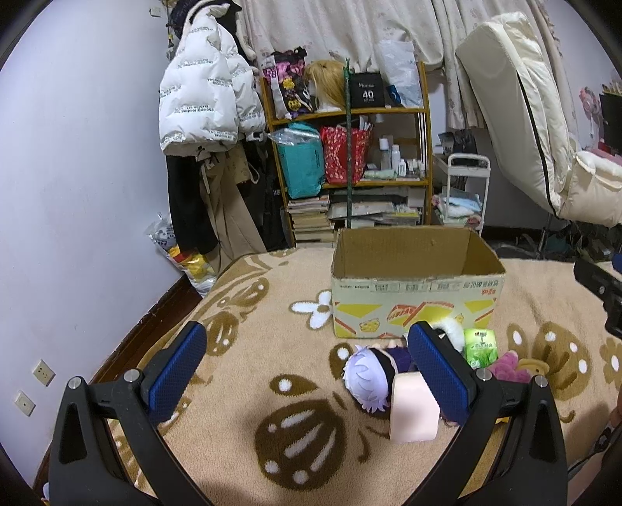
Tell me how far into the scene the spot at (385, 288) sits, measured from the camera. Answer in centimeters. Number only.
27.6
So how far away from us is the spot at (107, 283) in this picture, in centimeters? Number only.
77.9
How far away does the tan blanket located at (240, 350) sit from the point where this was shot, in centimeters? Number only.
35.0
